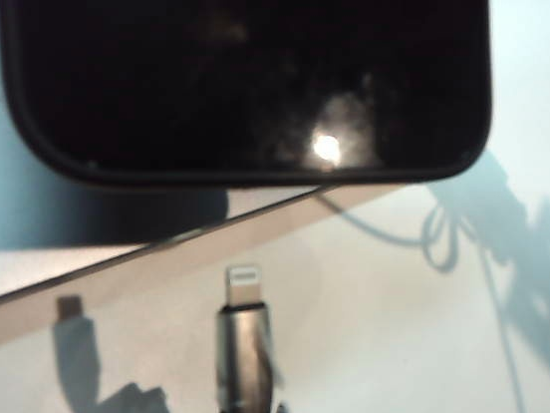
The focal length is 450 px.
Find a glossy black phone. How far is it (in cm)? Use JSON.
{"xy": [131, 92], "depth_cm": 6.3}
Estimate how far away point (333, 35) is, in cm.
7.4
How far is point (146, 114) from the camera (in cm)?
6.4
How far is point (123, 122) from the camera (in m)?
0.063
